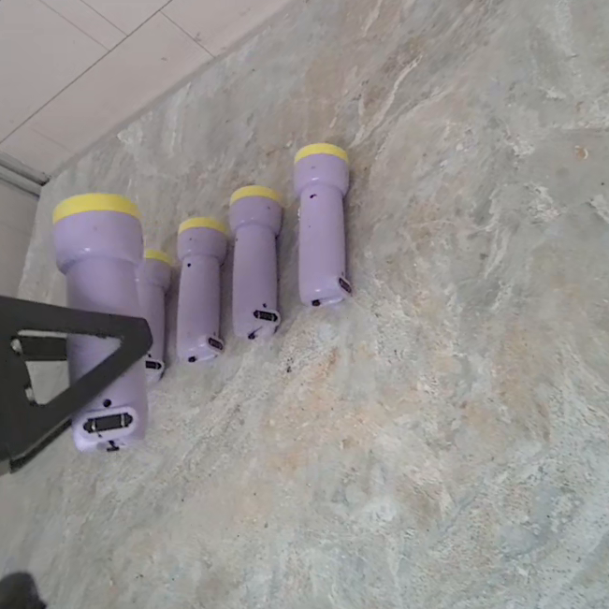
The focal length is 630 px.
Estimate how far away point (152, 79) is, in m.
0.80
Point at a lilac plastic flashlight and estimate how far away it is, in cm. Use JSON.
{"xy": [324, 175], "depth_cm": 51.3}
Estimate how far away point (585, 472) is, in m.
0.34
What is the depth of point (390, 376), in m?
0.44
